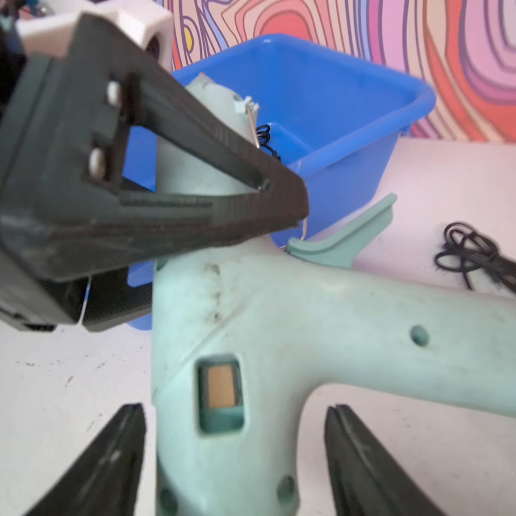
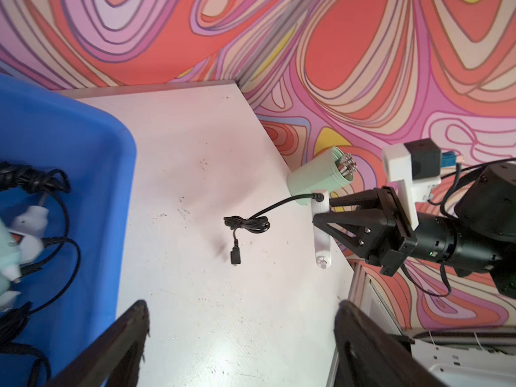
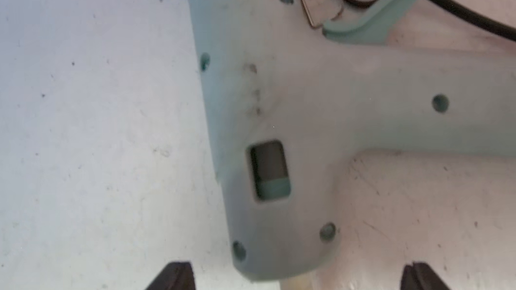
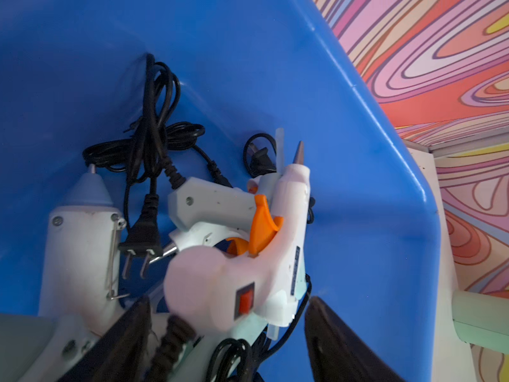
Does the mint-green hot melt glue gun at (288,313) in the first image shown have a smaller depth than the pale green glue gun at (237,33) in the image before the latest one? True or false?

True.

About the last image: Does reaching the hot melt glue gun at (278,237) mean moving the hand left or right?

Right.

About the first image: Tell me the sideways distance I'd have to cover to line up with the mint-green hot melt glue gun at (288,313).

Right: 13 millimetres.

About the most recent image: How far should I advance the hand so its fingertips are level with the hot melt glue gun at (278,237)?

42 millimetres.

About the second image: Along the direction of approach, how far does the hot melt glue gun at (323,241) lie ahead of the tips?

183 millimetres.

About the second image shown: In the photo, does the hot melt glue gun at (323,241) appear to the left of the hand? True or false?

False.

